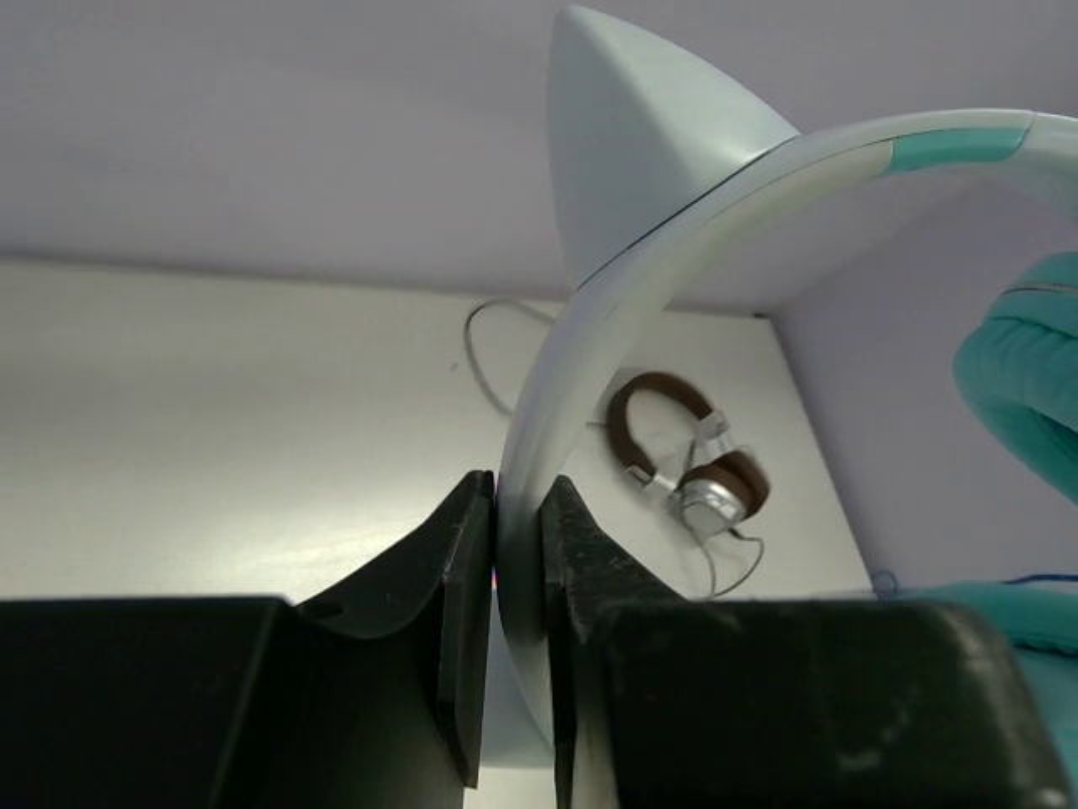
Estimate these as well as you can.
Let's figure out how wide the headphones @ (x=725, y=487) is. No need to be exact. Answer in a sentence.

Measured across, the headphones @ (x=725, y=487) comes to 20 centimetres.

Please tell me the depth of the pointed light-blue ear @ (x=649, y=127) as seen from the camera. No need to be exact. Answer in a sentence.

The pointed light-blue ear @ (x=649, y=127) lies at roughly 11 centimetres from the camera.

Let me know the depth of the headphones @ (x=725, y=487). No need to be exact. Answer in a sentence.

In this image, the depth of the headphones @ (x=725, y=487) is roughly 69 centimetres.

